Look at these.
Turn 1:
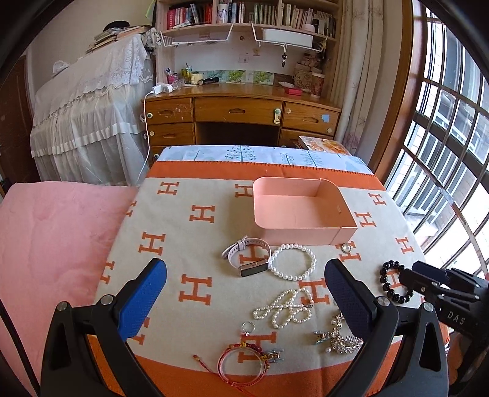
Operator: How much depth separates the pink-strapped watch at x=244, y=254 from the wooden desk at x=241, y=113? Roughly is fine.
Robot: Roughly 66cm
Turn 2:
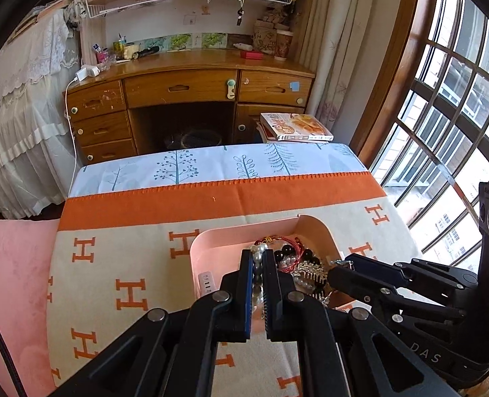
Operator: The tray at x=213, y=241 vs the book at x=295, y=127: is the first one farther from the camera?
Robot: No
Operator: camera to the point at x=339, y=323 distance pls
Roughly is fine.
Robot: Roughly 6cm
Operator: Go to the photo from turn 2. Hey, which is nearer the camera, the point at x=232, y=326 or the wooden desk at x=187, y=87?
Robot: The point at x=232, y=326
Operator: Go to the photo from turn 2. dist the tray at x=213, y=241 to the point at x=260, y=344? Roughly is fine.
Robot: Roughly 15cm
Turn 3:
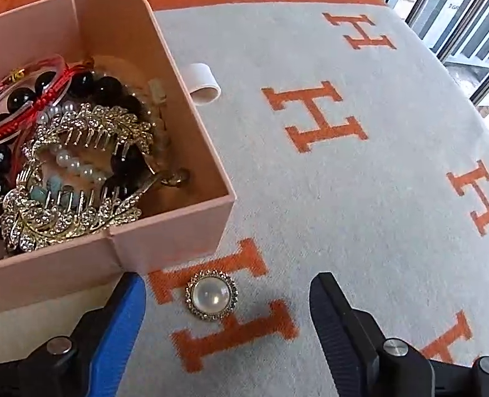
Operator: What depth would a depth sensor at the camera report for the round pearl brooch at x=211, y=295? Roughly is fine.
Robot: Roughly 13cm
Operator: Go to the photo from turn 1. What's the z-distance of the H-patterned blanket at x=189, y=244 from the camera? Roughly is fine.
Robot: Roughly 30cm
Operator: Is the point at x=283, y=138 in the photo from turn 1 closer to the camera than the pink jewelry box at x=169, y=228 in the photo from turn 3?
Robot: No
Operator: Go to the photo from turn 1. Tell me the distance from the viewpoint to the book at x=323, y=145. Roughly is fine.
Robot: Roughly 84cm
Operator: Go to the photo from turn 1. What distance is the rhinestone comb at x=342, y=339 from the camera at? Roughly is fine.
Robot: Roughly 19cm
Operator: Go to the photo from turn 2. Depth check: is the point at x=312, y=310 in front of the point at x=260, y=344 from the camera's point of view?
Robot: Yes
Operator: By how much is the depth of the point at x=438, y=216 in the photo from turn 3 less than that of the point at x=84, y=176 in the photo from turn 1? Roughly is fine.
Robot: 93cm
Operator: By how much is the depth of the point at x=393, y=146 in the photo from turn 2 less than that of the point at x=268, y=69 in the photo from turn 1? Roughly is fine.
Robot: 38cm
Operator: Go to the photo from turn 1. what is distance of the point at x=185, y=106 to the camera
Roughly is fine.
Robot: Roughly 93cm
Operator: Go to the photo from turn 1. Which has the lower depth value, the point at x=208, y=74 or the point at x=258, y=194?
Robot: The point at x=258, y=194
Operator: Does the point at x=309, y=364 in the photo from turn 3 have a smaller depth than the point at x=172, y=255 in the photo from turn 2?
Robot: Yes
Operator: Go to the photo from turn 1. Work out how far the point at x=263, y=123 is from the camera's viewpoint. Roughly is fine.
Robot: Roughly 99cm
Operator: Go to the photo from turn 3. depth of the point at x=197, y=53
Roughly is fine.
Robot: Roughly 19cm
